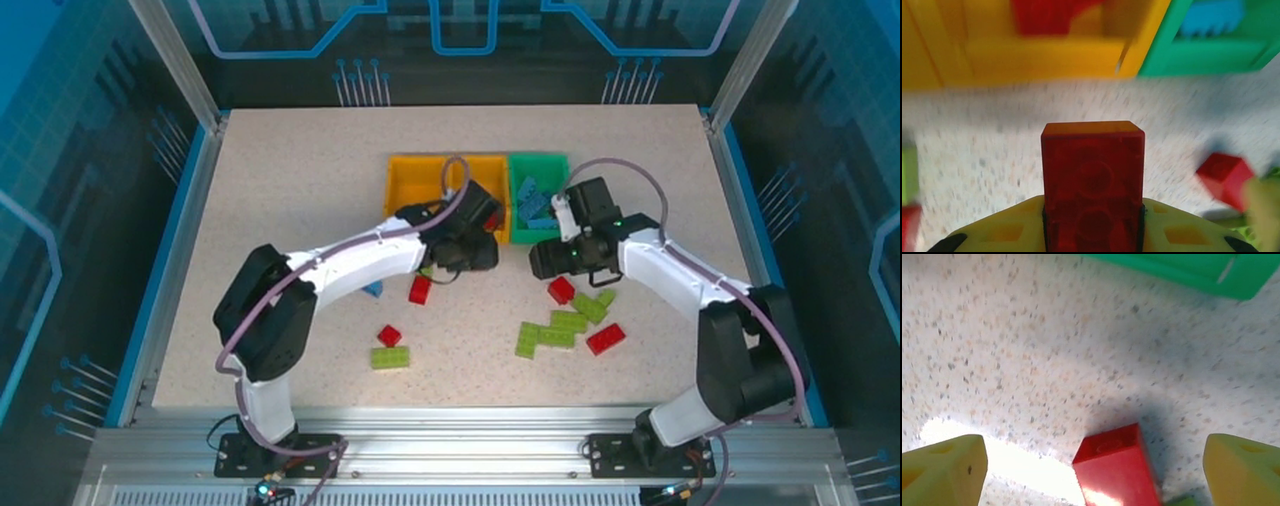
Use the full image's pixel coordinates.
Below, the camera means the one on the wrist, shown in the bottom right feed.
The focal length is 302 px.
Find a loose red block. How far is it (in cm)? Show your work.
Pixel: (1118, 477)
Endpoints: (1081, 489), (1151, 470)
Apparent size = √((1151 - 1081)² + (489 - 470)²) = 73 px
True size ≈ 3.2 cm
Distance = focal length × true size / apparent size = 302 × 3.2 / 73 = 13.2 cm
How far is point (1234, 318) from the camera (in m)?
0.152
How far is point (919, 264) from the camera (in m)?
0.177
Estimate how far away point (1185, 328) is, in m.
0.155
